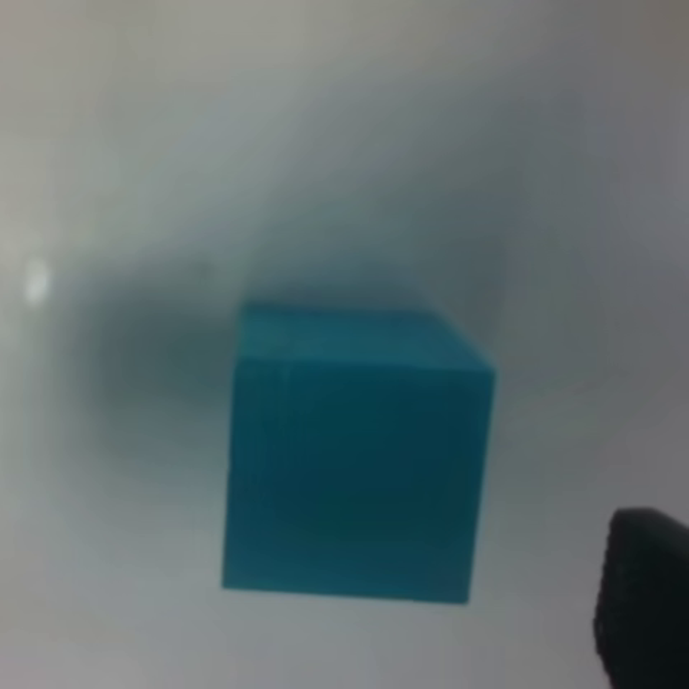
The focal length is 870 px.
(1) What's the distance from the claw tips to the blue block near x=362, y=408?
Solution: 29 millimeters
